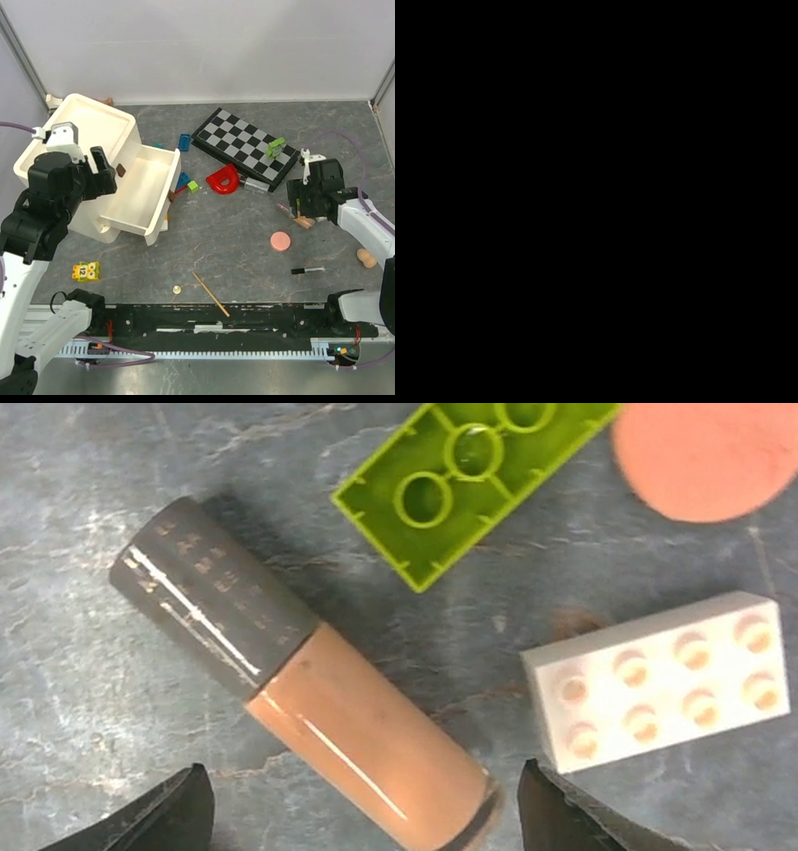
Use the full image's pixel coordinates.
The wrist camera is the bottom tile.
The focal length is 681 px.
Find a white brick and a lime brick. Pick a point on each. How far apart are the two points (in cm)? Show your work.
White brick: pixel (655, 678), depth ≈ 17.7 cm
Lime brick: pixel (476, 452), depth ≈ 16.2 cm
Gap across the image ≈ 7.3 cm
Depth gap = 17.7 - 16.2 = 1.5 cm
Total distance = √(gap across the image² + depth gap²) = √(7.3² + 1.5²) = 7.5 cm
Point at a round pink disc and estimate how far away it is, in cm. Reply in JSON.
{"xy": [718, 417], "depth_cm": 17.0}
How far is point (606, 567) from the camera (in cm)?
18.8
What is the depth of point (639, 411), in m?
0.17
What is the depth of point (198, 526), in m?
0.16
